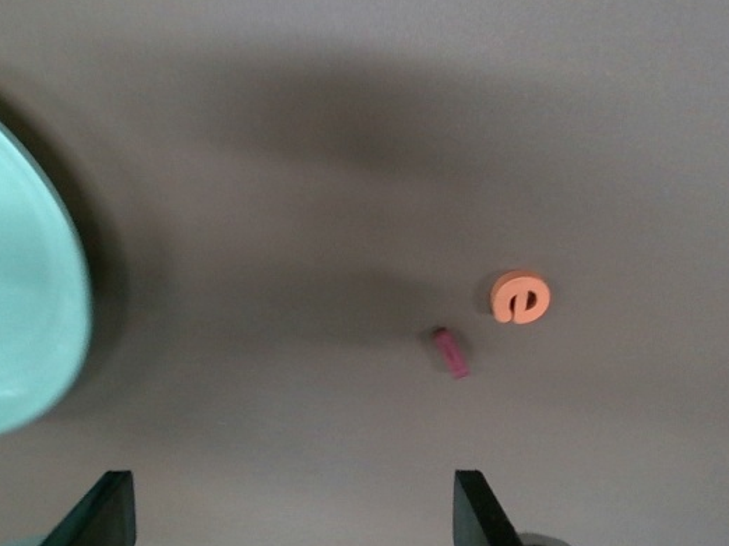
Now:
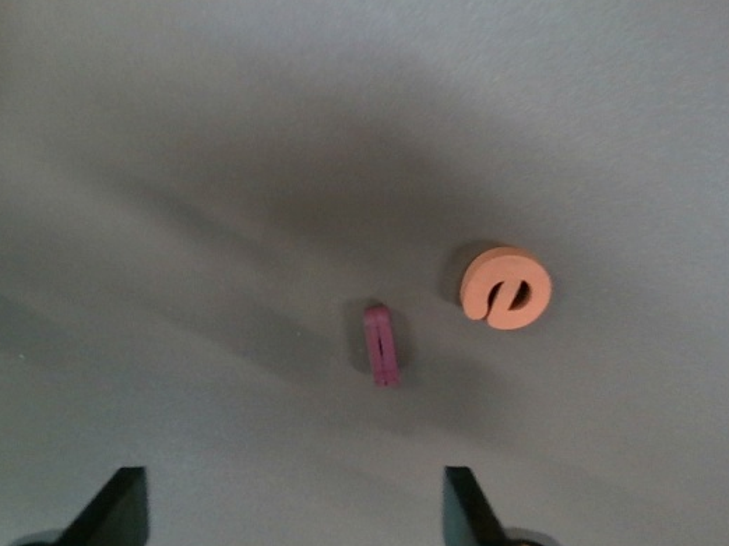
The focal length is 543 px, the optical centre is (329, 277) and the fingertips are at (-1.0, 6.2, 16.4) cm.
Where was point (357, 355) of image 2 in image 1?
[436, 362]
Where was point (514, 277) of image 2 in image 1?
[523, 290]
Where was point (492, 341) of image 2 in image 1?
[521, 331]
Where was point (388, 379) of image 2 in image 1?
[462, 373]
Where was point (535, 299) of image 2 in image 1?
[540, 300]
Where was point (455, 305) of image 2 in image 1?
[490, 315]
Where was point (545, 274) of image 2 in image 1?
[543, 283]
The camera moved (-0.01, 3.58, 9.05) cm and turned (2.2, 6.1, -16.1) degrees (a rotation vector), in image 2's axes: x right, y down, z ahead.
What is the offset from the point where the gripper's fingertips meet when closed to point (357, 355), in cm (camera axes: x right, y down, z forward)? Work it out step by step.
In image 1: (436, 362)
Lens distortion: small
With the camera's turn undone = (436, 362) rotated by (-2.2, -6.1, 16.1) degrees = (348, 400)
Shift in y = 400 - 355 = 45 px
Pixels from centre = 400 - 277 = 123 px
Depth = (focal length * move down - pixels from centre * move ahead) / shift = (543 * 3.58 - 123 * 9.05) / 45 = (1943.94 - 1113.15) / 45 = 830.79 / 45 = 18.5 cm
Right of the camera = (x - centre x) * depth / focal length = (357 - 329) * 18.5 / 543 = 1.0 cm
Down from the camera = (y - centre y) * depth / focal length = (355 - 277) * 18.5 / 543 = 2.7 cm
From the fingertips = (right, down, depth) - fingertips = (1.0, 2.7, 18.5) - (-1.0, 6.2, 16.4) = (2.0, -3.5, 2.1) cm
Is that point where the fingertips would close? no
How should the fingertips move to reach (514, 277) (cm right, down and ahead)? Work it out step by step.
In image 1: (523, 290)
Lens distortion: small
With the camera's turn undone = (523, 290) rotated by (-2.2, -6.1, 16.1) degrees = (448, 354)
Shift in y = 354 - 277 = 77 px
Pixels from centre = 354 - 277 = 77 px
Depth = (focal length * move down - pixels from centre * move ahead) / shift = (543 * 3.58 - 77 * 9.05) / 77 = (1943.94 - 696.85) / 77 = 1247.09 / 77 = 16.2 cm
Right of the camera = (x - centre x) * depth / focal length = (514 - 329) * 16.2 / 543 = 5.5 cm
Down from the camera = (y - centre y) * depth / focal length = (277 - 277) * 16.2 / 543 = 0.0 cm
From the fingertips = (right, down, depth) - fingertips = (5.5, 0.0, 16.2) - (-1.0, 6.2, 16.4) = (6.5, -6.2, -0.2) cm
Is that point where the fingertips would close? no
